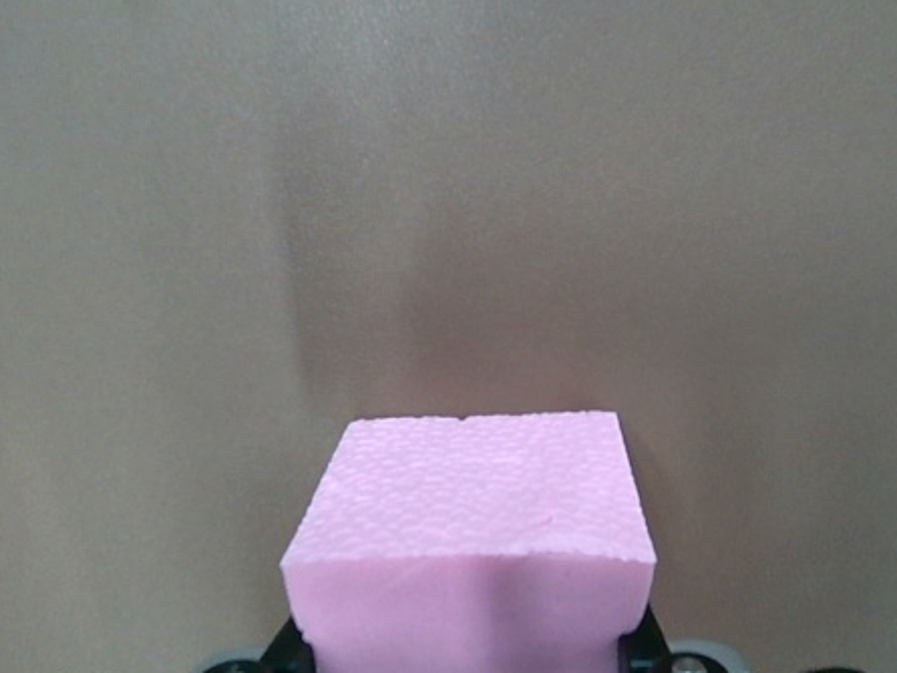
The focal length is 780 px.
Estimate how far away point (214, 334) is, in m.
0.175
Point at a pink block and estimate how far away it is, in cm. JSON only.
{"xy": [469, 563], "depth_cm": 12.1}
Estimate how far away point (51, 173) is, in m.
0.168
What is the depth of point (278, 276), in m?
0.172
